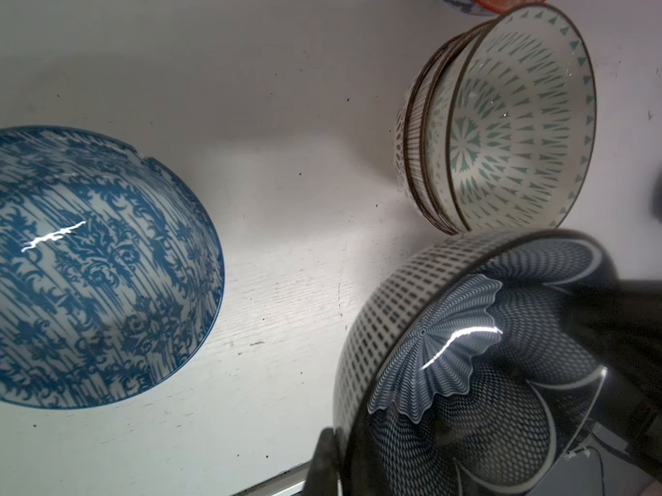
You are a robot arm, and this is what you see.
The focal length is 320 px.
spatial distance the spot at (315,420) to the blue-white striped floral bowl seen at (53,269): 20.5 cm
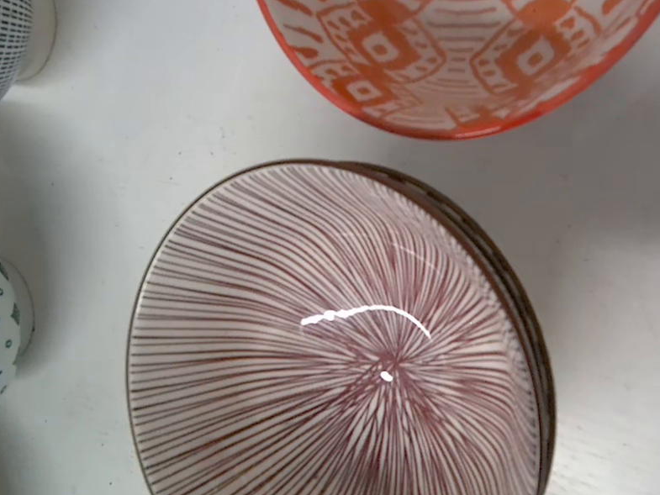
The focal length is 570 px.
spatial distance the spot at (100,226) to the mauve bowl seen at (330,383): 14.0 cm
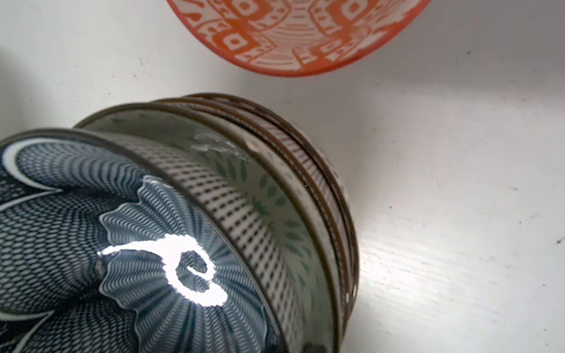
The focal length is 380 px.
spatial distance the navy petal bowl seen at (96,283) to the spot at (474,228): 15.9 cm
